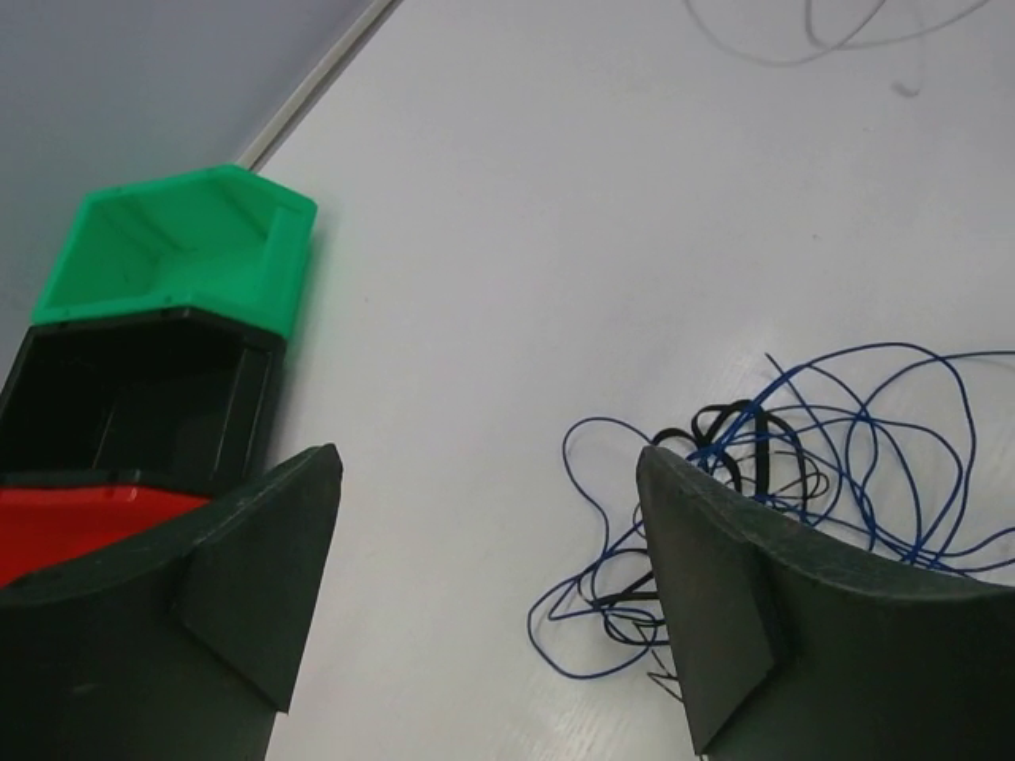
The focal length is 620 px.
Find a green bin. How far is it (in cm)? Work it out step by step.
Location: (213, 238)
Edge pixels: (66, 241), (308, 254)
Size in the image = √((308 − 66)² + (254 − 241)²) = 242 px
True size ≈ 18.4 cm
Distance = focal length × true size ÷ size in the image = 620 × 18.4 ÷ 242 = 47.1 cm
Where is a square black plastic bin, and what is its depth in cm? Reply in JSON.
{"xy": [156, 400], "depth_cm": 48.2}
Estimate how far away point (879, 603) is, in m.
0.05
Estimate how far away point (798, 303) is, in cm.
37.2
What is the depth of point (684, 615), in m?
0.11
